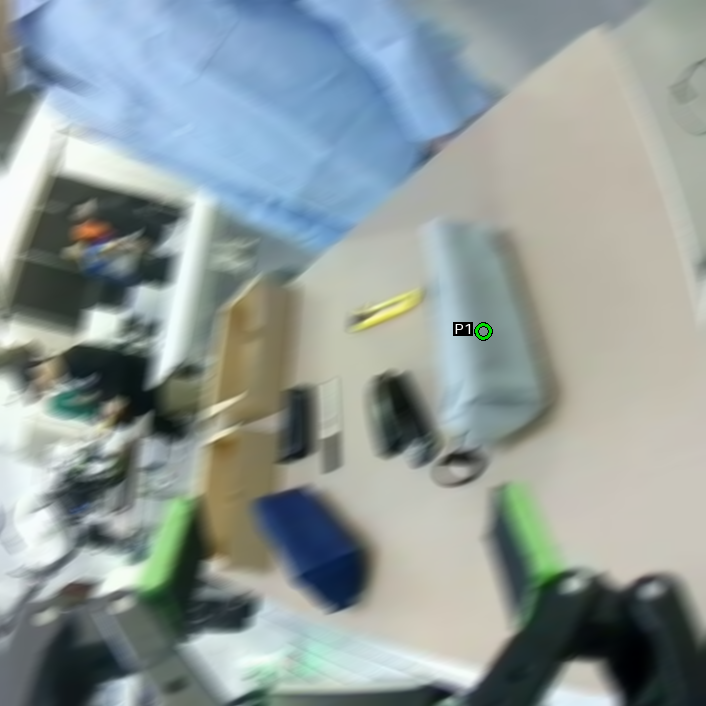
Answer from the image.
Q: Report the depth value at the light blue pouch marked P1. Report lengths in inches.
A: About 16.3 inches.
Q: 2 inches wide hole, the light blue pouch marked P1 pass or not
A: No.
